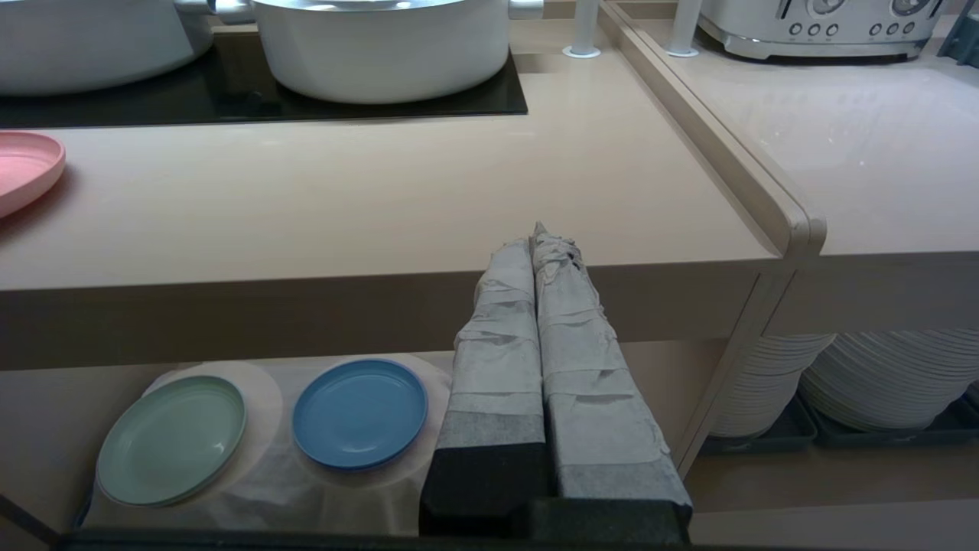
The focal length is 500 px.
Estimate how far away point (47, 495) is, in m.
0.630
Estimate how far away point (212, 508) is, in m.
0.644
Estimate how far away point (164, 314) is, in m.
0.364
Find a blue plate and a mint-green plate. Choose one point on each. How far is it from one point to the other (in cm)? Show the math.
Blue plate: pixel (362, 406), depth ≈ 74.1 cm
Mint-green plate: pixel (174, 435), depth ≈ 71.0 cm
Offset in the image plane ≈ 26.7 cm
Depth offset = 74.1 − 71.0 = 3.1 cm
Total distance = √(offset in the image plane² + depth offset²) = √(26.7² + 3.1²) = 26.9 cm
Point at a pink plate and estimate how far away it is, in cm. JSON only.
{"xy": [32, 151], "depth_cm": 46.8}
